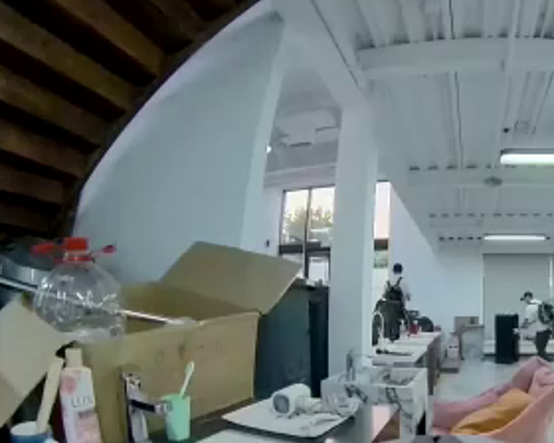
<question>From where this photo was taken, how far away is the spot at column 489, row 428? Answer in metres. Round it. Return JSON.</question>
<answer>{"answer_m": 0.85}</answer>
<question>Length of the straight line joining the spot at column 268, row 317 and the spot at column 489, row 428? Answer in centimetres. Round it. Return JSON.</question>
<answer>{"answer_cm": 119}</answer>
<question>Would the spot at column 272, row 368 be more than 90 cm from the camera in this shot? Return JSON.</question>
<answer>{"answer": true}</answer>
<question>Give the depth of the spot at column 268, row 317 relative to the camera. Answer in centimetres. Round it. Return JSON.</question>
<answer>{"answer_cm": 150}</answer>
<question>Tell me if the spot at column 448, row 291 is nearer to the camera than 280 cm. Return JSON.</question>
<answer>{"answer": false}</answer>
